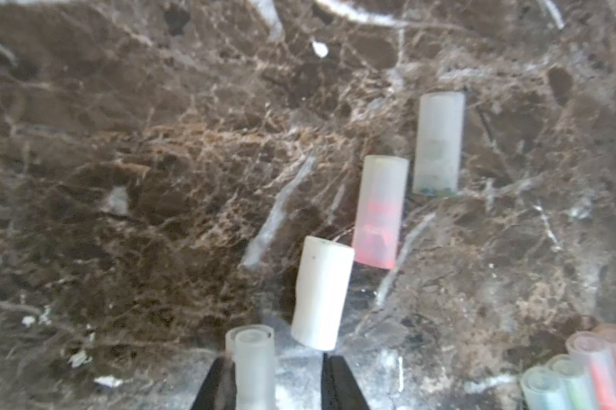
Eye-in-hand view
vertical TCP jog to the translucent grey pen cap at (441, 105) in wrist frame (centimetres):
4.9 up
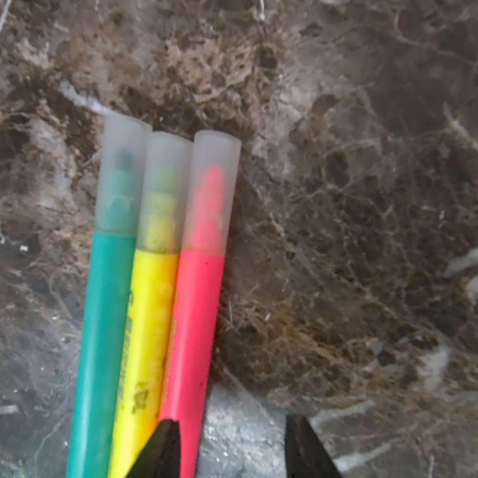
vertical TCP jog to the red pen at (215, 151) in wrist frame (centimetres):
7.0 up
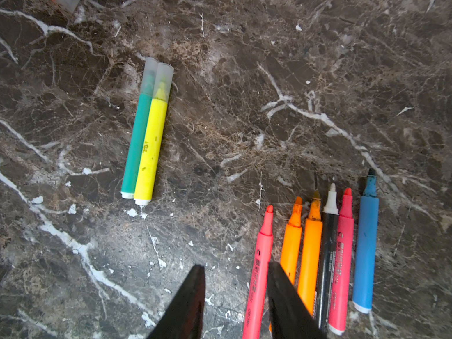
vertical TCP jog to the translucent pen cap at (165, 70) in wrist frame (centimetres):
7.8 up
